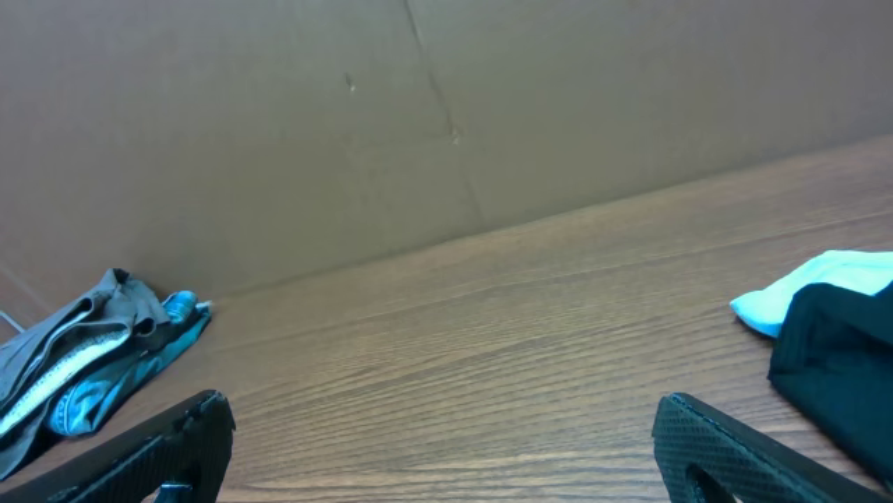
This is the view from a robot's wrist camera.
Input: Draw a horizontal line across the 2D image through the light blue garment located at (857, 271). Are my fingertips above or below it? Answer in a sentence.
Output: The fingertips appear below the light blue garment located at (857, 271) in the 2D image.
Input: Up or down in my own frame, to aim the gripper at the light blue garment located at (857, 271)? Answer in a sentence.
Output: In the gripper's frame, the vertical direction toward the light blue garment located at (857, 271) is down.
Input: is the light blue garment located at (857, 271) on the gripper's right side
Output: yep
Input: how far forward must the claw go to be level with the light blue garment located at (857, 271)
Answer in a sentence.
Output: Counting only the direction the gripper points, the light blue garment located at (857, 271) is ahead of the jaw tips by 22.0 centimetres.
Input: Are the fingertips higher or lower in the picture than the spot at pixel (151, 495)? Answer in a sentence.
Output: In the picture, the fingertips appear higher than the spot at pixel (151, 495).
